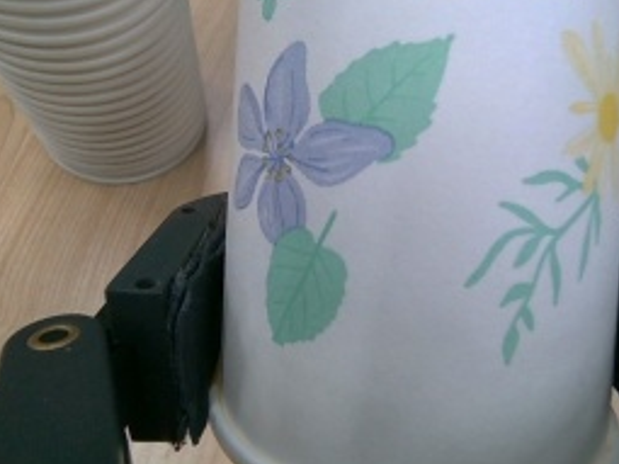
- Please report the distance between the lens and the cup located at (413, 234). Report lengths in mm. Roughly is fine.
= 62
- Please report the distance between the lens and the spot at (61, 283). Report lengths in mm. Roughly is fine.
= 211
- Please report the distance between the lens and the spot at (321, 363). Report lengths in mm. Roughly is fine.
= 68
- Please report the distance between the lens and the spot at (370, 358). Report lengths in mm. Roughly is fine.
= 65
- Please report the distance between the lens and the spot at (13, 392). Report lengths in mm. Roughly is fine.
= 61
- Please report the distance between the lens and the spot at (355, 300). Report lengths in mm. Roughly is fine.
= 65
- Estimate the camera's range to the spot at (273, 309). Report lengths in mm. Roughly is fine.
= 71
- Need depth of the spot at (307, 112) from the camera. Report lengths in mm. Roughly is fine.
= 65
